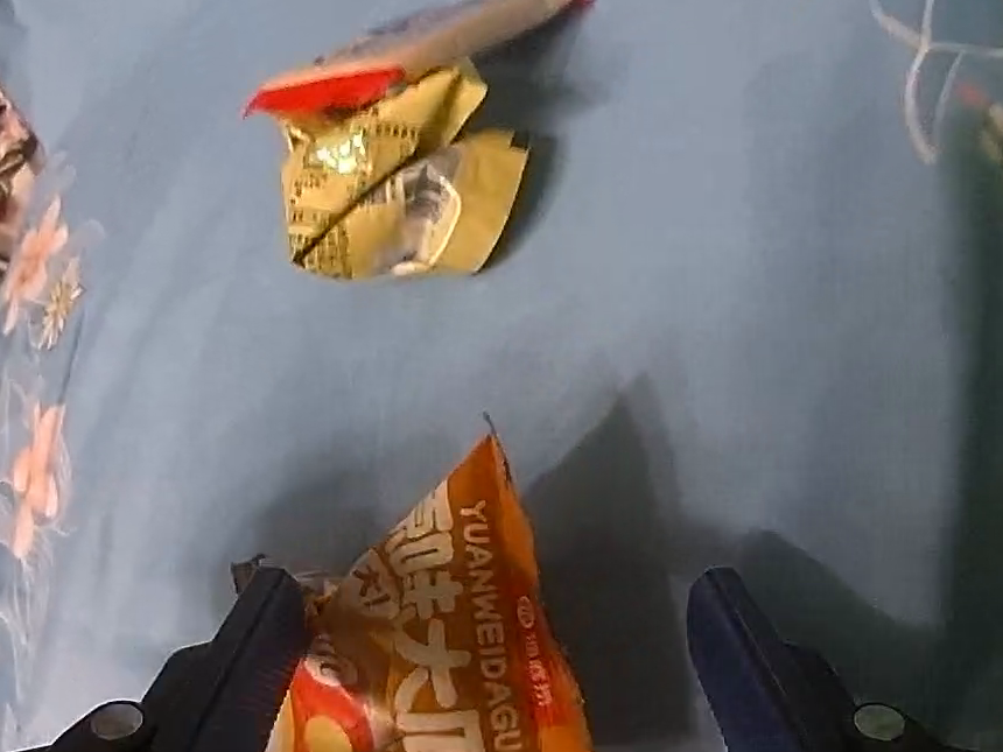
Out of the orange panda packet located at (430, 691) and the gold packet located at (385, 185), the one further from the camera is the gold packet.
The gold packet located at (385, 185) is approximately 6.2 centimeters in width.
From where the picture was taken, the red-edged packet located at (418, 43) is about 16.7 centimeters away.
